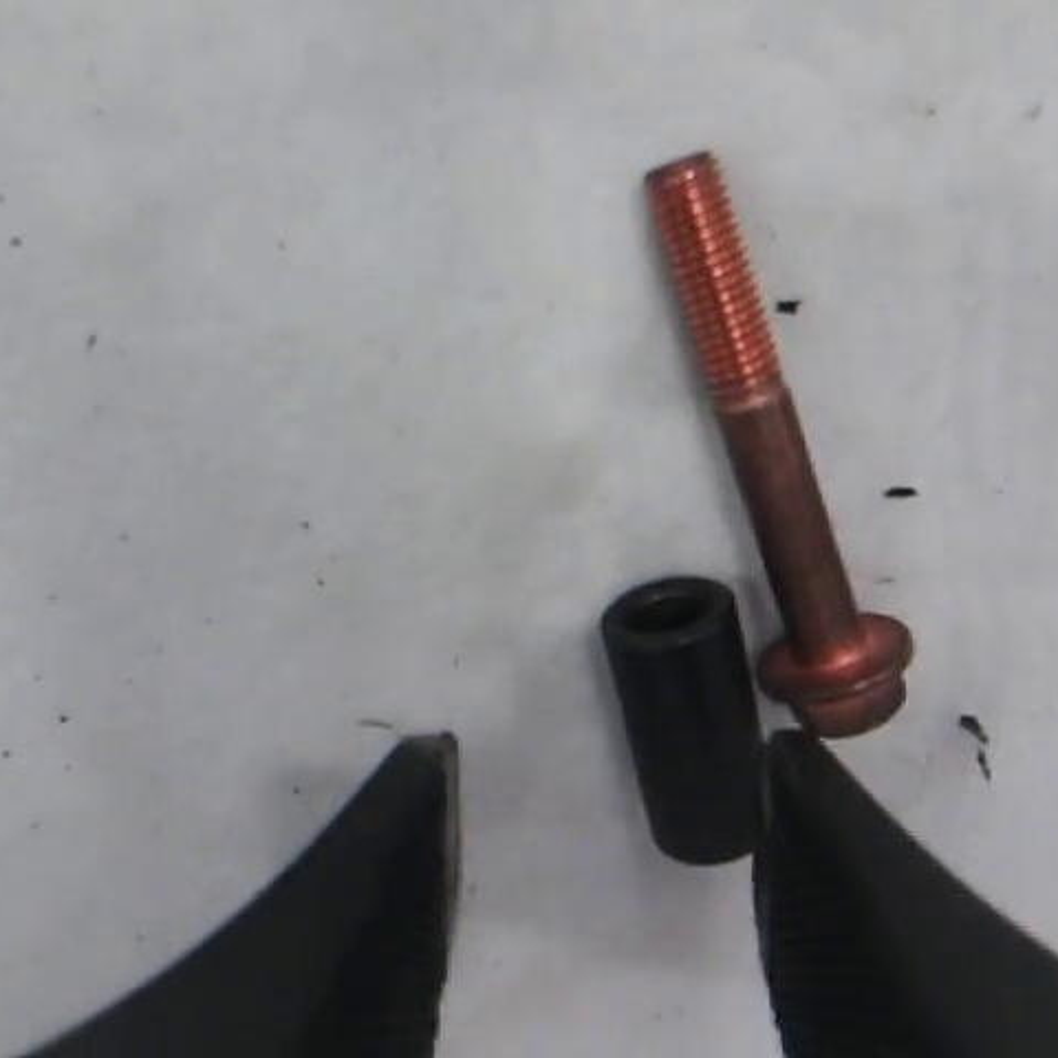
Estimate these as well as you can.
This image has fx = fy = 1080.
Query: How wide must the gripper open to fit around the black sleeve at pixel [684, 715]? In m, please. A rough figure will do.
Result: roughly 0.02 metres
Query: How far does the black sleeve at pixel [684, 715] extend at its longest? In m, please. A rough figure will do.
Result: About 0.04 metres, I think.
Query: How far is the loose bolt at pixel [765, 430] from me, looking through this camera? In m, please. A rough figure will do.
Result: Maybe 0.13 metres.
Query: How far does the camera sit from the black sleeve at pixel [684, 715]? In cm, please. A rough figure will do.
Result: 14 centimetres from the camera.
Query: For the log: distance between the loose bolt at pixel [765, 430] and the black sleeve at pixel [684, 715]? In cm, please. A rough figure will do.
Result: Somewhere around 4 centimetres.
